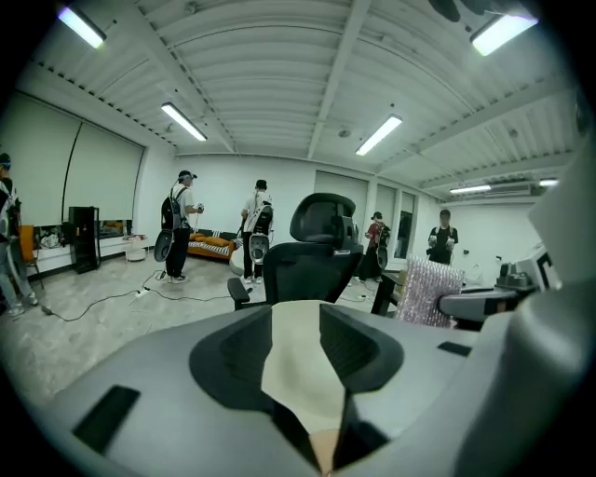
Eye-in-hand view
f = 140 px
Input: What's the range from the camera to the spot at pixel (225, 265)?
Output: 2.78 m
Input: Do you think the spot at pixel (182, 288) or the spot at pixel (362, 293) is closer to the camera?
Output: The spot at pixel (182, 288)
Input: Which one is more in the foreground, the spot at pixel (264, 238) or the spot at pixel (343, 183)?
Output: The spot at pixel (264, 238)
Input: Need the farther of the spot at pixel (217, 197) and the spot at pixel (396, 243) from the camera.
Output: The spot at pixel (396, 243)
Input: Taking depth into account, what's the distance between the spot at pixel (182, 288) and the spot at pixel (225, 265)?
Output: 1.19 m
